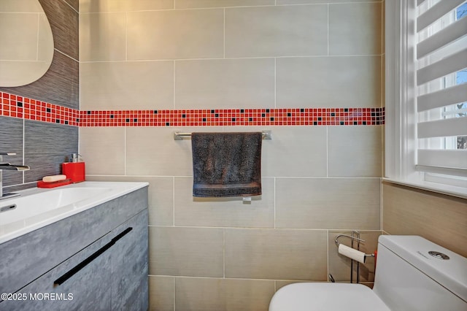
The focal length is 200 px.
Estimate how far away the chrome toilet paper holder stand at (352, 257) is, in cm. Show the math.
Endpoints: (350, 231), (371, 281)
Real size ≈ 32.0 cm
Size in the image = √((371 − 350)² + (281 − 231)²) = 54 px
Depth = focal length × real size / size in the image = 200 × 32.0 / 54 = 118.5 cm
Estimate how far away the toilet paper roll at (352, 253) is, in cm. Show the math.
Endpoints: (337, 247), (365, 259)
Real size ≈ 16.1 cm
Size in the image = √((365 − 337)² + (259 − 247)²) = 30 px
Depth = focal length × real size / size in the image = 200 × 16.1 / 30 = 107.3 cm
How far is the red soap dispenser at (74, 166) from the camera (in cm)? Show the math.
Endpoints: (73, 153), (73, 183)
Real size ≈ 17.4 cm
Size in the image = 183 − 153 = 30 px
Depth = focal length × real size / size in the image = 200 × 17.4 / 30 = 116.0 cm
